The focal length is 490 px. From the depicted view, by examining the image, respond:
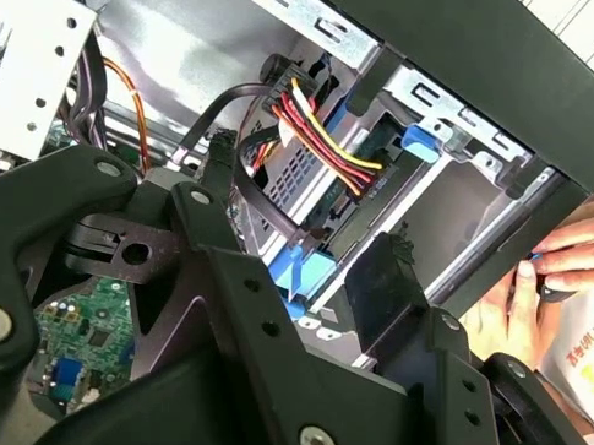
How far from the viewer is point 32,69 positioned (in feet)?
0.521

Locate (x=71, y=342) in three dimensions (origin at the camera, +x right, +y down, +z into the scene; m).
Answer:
(-0.203, 0.108, 0.421)

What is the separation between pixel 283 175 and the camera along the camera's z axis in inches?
10.58

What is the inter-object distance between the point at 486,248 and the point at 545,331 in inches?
12.65

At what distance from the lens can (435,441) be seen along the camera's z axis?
0.077m

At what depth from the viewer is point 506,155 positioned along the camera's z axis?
0.216m

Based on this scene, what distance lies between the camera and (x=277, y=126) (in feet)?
0.800

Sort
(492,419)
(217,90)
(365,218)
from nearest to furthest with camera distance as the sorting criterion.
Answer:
(492,419)
(365,218)
(217,90)

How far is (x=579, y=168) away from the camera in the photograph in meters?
0.222

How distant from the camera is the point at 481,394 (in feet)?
0.301

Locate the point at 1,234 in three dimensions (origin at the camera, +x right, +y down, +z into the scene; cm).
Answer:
(-4.5, 0.2, 7.1)

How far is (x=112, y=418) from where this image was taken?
5.9 cm

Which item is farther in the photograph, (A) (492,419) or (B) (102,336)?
(B) (102,336)

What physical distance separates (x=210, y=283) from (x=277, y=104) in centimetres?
14.9

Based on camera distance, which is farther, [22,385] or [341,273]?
[341,273]

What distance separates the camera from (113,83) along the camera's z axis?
31.9 cm

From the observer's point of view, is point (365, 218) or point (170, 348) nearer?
point (170, 348)

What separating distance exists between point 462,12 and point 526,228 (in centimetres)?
11.1

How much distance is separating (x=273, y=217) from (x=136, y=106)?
6.40 inches

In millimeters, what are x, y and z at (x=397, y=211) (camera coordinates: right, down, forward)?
(48, -5, 238)

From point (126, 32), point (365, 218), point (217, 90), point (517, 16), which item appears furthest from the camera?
point (217, 90)

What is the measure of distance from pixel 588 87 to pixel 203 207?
0.558 ft

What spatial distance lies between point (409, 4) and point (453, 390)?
0.129m
